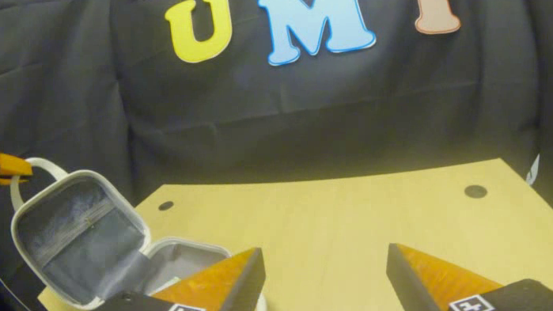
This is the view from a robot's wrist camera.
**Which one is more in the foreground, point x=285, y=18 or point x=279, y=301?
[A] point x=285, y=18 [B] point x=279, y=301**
[B] point x=279, y=301

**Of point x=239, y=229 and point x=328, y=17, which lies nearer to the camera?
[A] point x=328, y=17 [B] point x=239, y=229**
[B] point x=239, y=229

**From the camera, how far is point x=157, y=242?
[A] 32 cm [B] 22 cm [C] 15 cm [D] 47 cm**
[D] 47 cm

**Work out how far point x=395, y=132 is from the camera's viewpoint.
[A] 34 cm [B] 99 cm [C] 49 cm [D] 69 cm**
[D] 69 cm

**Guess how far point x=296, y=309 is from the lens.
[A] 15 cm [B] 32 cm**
[B] 32 cm

